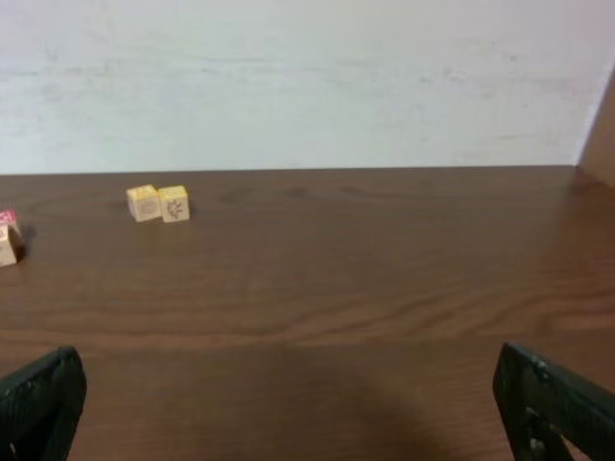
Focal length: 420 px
Query: Relative to where the hand is now, is the yellowish cube located at (172,194) left or right?
Result: left
Query: how far do the fingers have to go forward to get to the yellowish cube located at (172,194)
I need it in mm. A rough figure will do.
Result: 365
